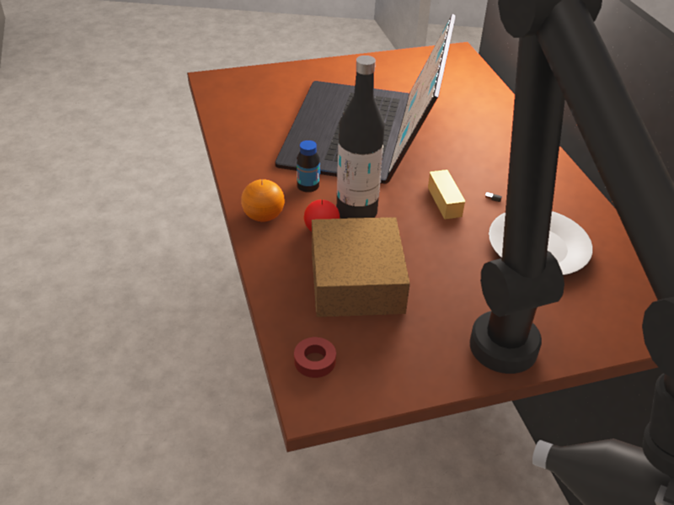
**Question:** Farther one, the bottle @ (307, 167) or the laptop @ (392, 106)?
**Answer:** the laptop

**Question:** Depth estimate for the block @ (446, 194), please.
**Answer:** 1.33 m

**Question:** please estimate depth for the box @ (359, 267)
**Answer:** 1.14 m

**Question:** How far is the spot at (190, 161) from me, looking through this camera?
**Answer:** 2.86 m

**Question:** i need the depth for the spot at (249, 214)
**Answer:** 1.28 m

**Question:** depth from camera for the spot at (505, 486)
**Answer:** 1.87 m

